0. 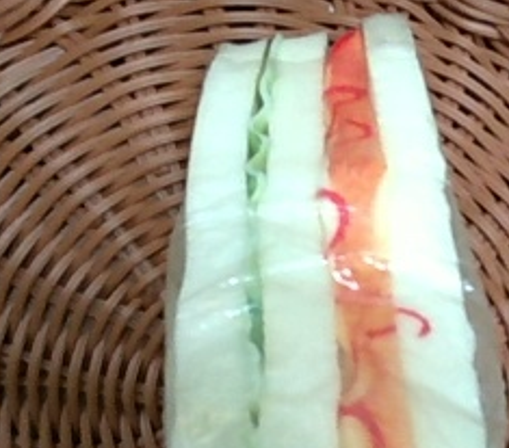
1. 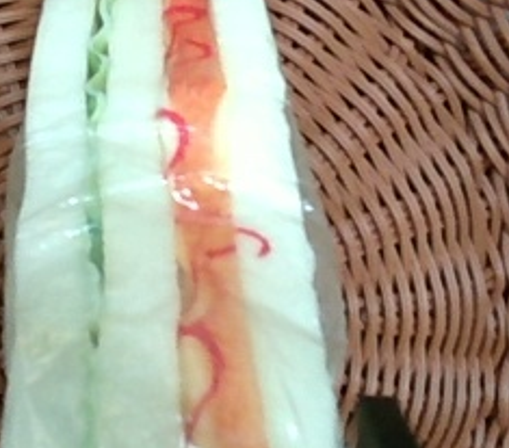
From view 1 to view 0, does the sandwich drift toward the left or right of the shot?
right
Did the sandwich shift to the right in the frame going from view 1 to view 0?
yes
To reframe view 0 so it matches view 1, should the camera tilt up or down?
down
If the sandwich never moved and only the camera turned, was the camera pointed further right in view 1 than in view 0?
yes
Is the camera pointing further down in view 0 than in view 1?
no
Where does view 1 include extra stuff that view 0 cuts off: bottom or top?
bottom
